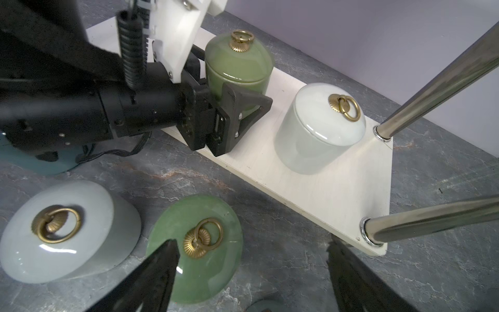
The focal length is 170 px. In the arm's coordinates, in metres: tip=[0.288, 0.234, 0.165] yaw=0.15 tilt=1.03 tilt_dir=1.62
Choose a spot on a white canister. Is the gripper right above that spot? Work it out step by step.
White canister: at (321, 126)
Going straight down, the gripper lands at: (238, 257)
Gap right in the picture ≈ 0.063 m
Gap up in the picture ≈ 0.095 m
Picture right, in the arm's axes = (cos(yaw), sin(yaw)) = (cos(0.15), sin(0.15)) = (0.989, 0.149)
Picture up, in the arm's axes = (-sin(yaw), cos(yaw)) = (-0.149, 0.989)
Move = gap right × picture right + gap up × picture up = 0.063 × (0.989, 0.149) + 0.095 × (-0.149, 0.989) = (0.048, 0.103) m
New position = tip + move = (0.288, 0.234) + (0.048, 0.103) = (0.336, 0.337) m
Distance to move = √(0.048² + 0.103²) = 0.114 m
Lined up (within 0.02 m)? 0.114 ≥ 0.02, so no
